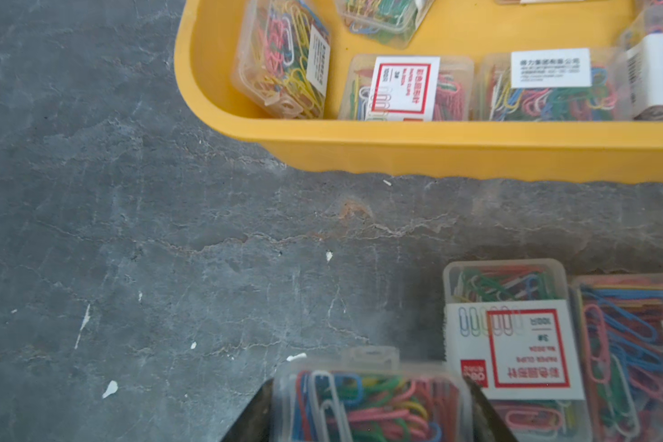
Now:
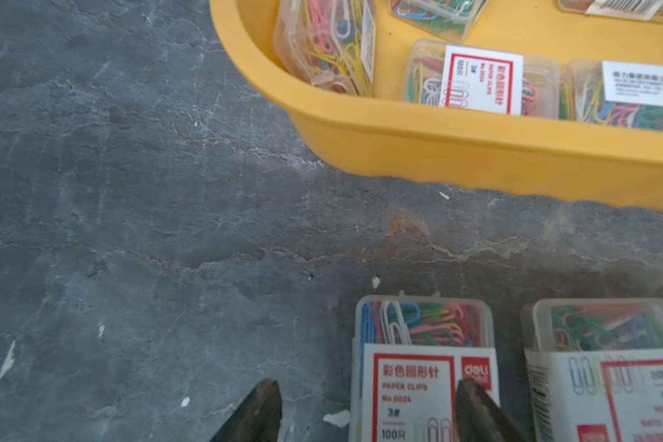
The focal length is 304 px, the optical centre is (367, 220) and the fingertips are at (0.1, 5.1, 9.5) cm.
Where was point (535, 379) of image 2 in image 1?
[444, 328]
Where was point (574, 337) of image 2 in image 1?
[479, 294]
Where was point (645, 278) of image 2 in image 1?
[565, 244]
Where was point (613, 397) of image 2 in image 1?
[493, 338]
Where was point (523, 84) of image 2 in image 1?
[444, 81]
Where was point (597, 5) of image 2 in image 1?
out of view
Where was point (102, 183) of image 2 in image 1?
[139, 192]
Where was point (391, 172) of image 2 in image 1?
[336, 169]
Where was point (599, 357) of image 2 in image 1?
[485, 307]
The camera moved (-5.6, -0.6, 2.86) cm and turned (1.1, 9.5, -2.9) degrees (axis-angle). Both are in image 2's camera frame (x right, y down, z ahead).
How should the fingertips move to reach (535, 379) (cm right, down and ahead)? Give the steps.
Same point in image 1: (444, 328)
Lens distortion: small
Corrected for the turn = (444, 328) rotated by (-1.1, -9.5, 2.9) degrees = (387, 334)
Shift in x = 387 - 535 = -148 px
Pixels from centre = 387 - 367 = 20 px
Depth = (focal length × move right - pixels from centre × move ahead) / shift = (304 × (-5.6) - 20 × 2.86) / (-148) = (-1702.4 - 57.2) / (-148) = -1759.6 / (-148) = 11.9 cm
Right of the camera ≈ 6.6 cm
Down from the camera ≈ 5.8 cm
From the fingertips = (right, down, depth) - fingertips = (6.6, 5.8, 11.9) - (0.1, 5.1, 9.5) = (6.5, 0.7, 2.4) cm
Would the fingertips close on that exact spot? no
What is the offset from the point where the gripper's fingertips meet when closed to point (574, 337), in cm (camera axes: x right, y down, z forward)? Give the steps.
Same point in image 1: (479, 294)
Lens distortion: small
Corrected for the turn = (479, 294) rotated by (-1.1, -9.5, 2.9) degrees = (421, 301)
Shift in x = 421 - 574 = -153 px
Pixels from centre = 421 - 367 = 54 px
Depth = (focal length × move right - pixels from centre × move ahead) / shift = (304 × (-5.6) - 54 × 2.86) / (-153) = (-1702.4 - 154.44) / (-153) = -1856.84 / (-153) = 12.1 cm
Right of the camera ≈ 8.3 cm
Down from the camera ≈ 4.3 cm
From the fingertips = (right, down, depth) - fingertips = (8.3, 4.3, 12.1) - (0.1, 5.1, 9.5) = (8.2, -0.8, 2.6) cm
Would the fingertips close on that exact spot? no
